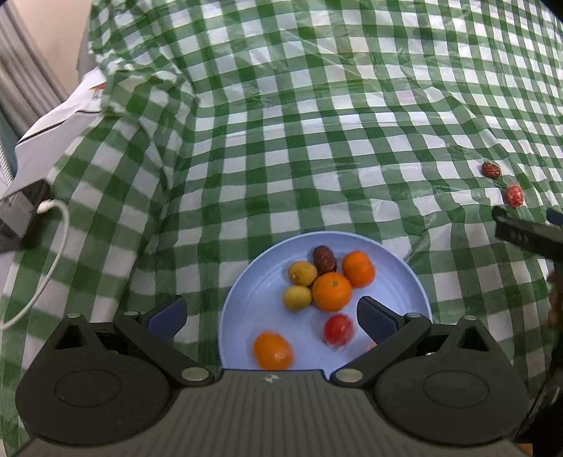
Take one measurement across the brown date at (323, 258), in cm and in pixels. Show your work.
Actual size ≈ 2.4 cm
Edge pixels: (312, 262), (334, 256)
Size in the image = √((334 − 312)² + (262 − 256)²) = 23 px
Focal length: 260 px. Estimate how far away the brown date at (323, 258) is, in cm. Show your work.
Distance = focal length × actual size ÷ size in the image = 260 × 2.4 ÷ 23 = 27.1 cm
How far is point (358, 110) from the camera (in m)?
0.391
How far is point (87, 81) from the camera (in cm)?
30.0
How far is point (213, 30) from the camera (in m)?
0.350
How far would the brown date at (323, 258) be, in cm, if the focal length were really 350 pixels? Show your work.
Distance = focal length × actual size ÷ size in the image = 350 × 2.4 ÷ 23 = 36.5 cm
